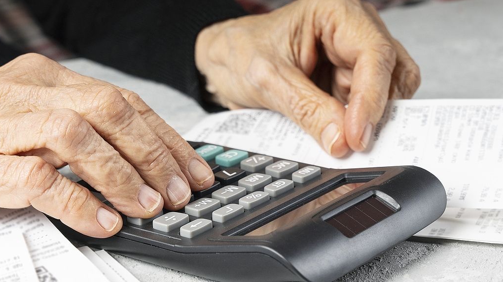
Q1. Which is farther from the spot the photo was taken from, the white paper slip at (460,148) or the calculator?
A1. The white paper slip

